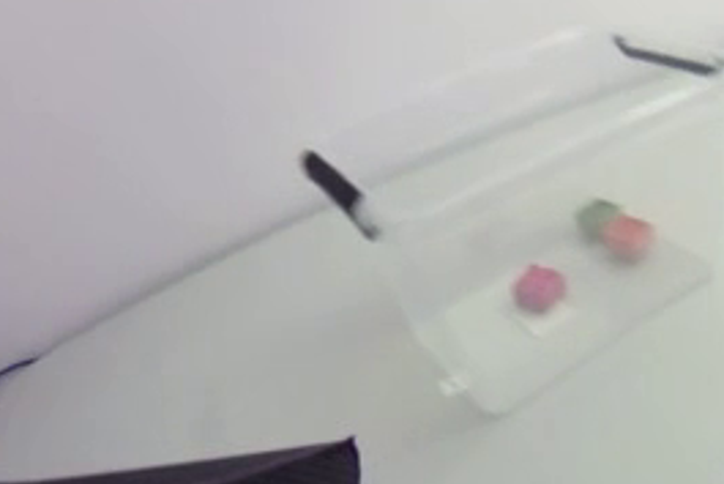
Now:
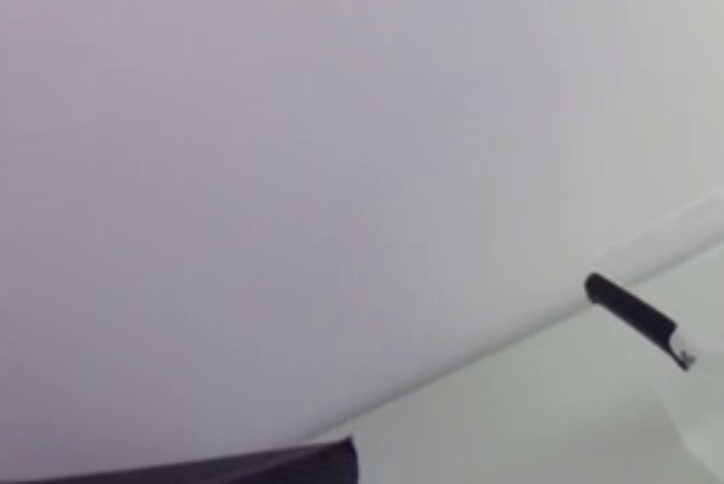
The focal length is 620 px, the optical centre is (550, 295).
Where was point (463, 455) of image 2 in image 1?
[209, 346]
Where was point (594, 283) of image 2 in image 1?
[310, 161]
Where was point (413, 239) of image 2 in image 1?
[175, 128]
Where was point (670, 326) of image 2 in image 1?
[356, 196]
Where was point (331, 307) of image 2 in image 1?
[96, 199]
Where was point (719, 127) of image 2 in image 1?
[493, 26]
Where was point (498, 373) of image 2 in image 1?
[252, 265]
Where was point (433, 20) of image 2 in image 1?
out of view
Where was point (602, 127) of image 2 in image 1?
[369, 19]
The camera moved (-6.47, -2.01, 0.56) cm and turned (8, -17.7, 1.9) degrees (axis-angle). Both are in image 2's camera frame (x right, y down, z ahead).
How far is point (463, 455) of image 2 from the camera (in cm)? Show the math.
In image 1: (209, 346)
Lens distortion: too large to triangulate
Estimated depth ≈ 59.5 cm
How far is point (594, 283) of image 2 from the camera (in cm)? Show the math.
In image 1: (310, 161)
Lens distortion: too large to triangulate
Estimated depth ≈ 39.5 cm
